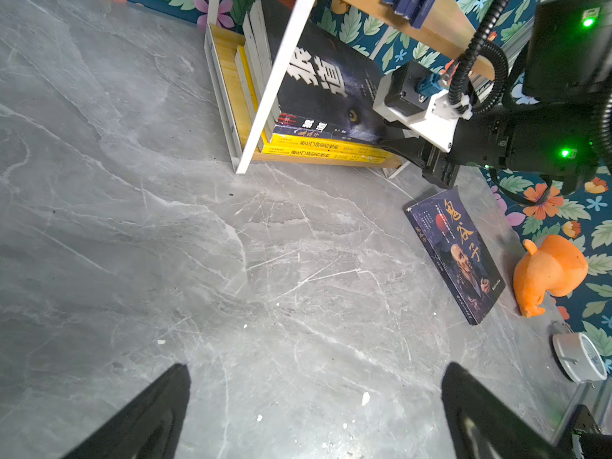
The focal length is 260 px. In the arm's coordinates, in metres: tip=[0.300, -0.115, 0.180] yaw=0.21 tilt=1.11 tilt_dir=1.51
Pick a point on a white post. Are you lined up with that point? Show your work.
White post: pixel (292, 38)
Going straight down, the gripper lands at: (219, 397)
Offset right in the picture: about -0.023 m, after correcting for the viewing angle (in raw pixels, the point is right of the landing spot)
Offset up in the picture: about 0.202 m
Picture right, in the arm's axes = (cos(yaw), sin(yaw)) = (cos(0.21), sin(0.21)) = (0.978, 0.208)
Picture up, in the arm's axes = (-sin(yaw), cos(yaw)) = (-0.208, 0.978)
Move = offset right * picture right + offset up * picture up = -0.023 * (0.978, 0.208) + 0.202 * (-0.208, 0.978) = (-0.065, 0.193) m
Goal = tip + move = (0.300, -0.115) + (-0.065, 0.193) = (0.235, 0.078) m
Length of the move = sqrt((-0.065)^2 + 0.193^2) = 0.204 m
Lined up (within 0.02 m)? 0.204 >= 0.02, so no
